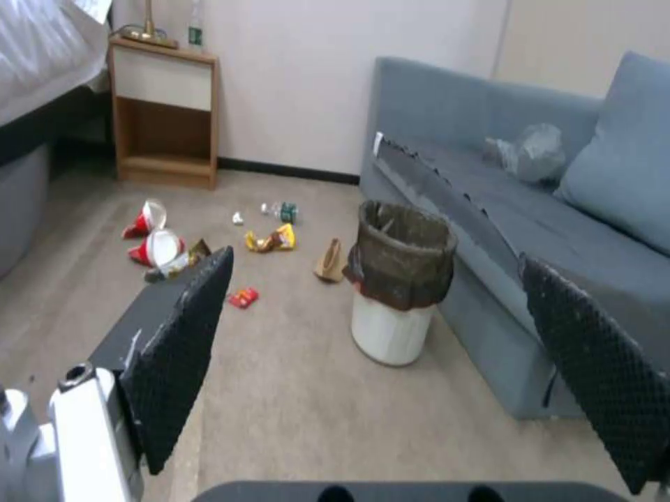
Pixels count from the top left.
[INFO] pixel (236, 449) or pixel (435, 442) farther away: pixel (435, 442)
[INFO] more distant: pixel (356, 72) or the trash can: pixel (356, 72)
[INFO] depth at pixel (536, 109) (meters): 1.505
